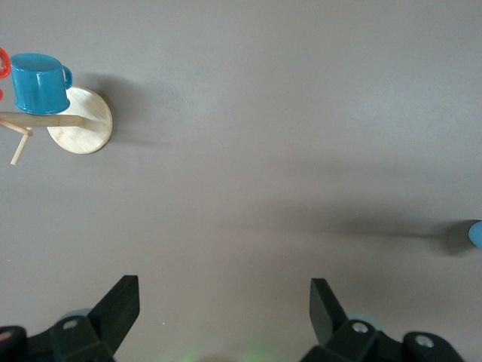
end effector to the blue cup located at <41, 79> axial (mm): 276
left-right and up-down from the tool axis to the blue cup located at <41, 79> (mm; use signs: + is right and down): -286, -192
